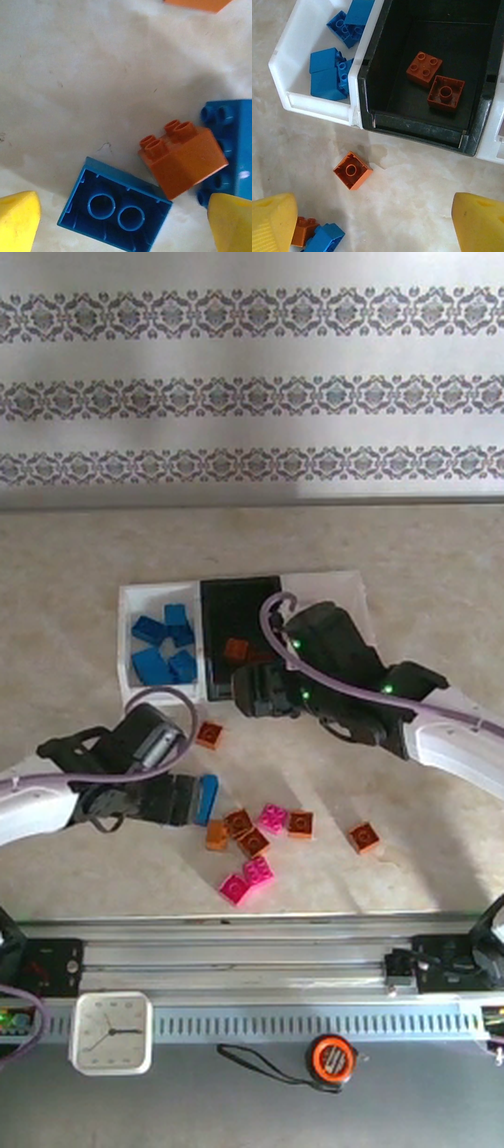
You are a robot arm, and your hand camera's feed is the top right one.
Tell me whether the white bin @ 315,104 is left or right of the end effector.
left
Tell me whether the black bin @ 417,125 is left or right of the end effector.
right
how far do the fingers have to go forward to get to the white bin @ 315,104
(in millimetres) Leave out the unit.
180
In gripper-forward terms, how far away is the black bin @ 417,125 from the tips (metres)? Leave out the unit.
0.125
